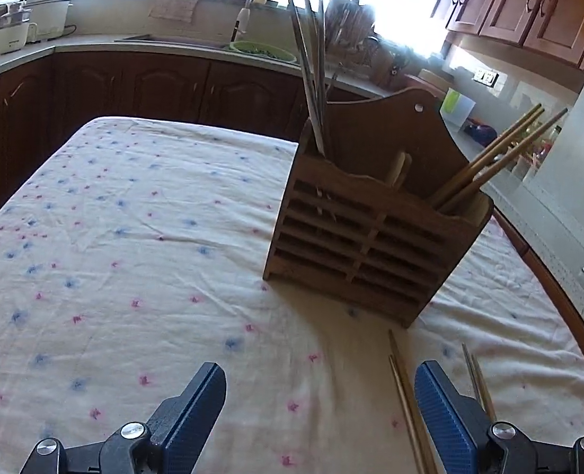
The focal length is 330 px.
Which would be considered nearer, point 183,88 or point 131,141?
point 131,141

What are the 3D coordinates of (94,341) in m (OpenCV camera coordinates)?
(-0.133, 0.064, 0.181)

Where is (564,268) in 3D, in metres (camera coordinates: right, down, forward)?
(0.463, 0.037, 0.416)

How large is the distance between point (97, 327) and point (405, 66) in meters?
1.735

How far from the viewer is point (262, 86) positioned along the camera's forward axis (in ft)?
3.830

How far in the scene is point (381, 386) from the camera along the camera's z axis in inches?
8.55

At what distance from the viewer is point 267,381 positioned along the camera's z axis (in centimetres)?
19.9

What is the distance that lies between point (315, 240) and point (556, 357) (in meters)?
0.353

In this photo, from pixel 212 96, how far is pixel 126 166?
937 millimetres

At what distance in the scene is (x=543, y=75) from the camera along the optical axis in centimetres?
96.2

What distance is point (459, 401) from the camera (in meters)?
0.079

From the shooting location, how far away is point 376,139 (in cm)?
25.4

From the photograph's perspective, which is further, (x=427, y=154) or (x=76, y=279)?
(x=427, y=154)

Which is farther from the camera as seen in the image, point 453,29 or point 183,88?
point 453,29

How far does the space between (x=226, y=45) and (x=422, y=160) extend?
144.9cm

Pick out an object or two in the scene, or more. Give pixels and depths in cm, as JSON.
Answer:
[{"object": "cloth-covered table", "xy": [94, 261], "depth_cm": 23.4}, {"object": "slatted wooden utensil holder", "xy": [370, 240], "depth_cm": 23.8}]

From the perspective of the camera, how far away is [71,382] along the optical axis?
15.3cm

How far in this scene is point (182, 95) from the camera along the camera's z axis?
1150mm
